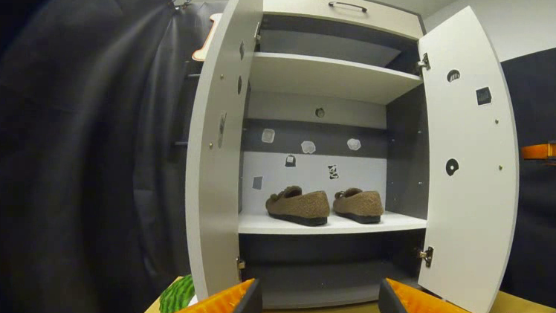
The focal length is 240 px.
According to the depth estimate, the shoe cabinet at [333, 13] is 21.4 inches from the camera.
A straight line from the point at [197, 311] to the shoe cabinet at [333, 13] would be 28.9 inches long.
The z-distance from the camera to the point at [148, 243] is 28.5 inches.
